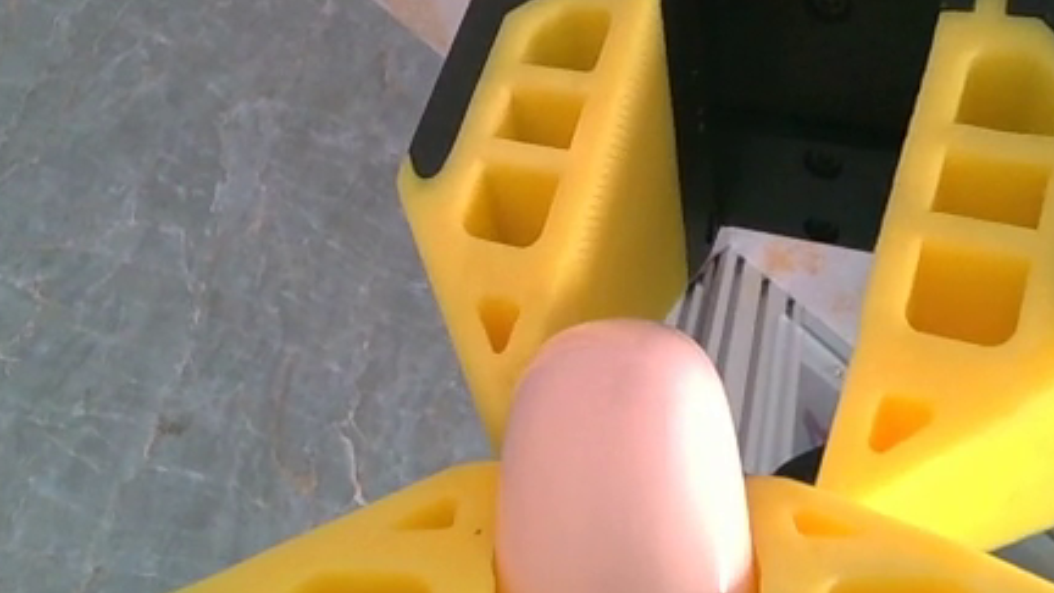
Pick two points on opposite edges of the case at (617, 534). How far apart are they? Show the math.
Physical size ≈ 1.9 cm
Edge pixels: (494, 534), (750, 534)
Size in the image = 750 - 494 = 256 px
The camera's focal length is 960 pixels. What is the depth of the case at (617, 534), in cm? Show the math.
Depth = focal length * physical size / size in the image = 960 * 1.9 / 256 = 7.1 cm
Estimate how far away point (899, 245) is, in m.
0.097
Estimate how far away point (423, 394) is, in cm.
51.7
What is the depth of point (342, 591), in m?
0.069
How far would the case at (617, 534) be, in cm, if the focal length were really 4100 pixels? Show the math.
Depth = focal length * physical size / size in the image = 4100 * 1.9 / 256 = 30.4 cm
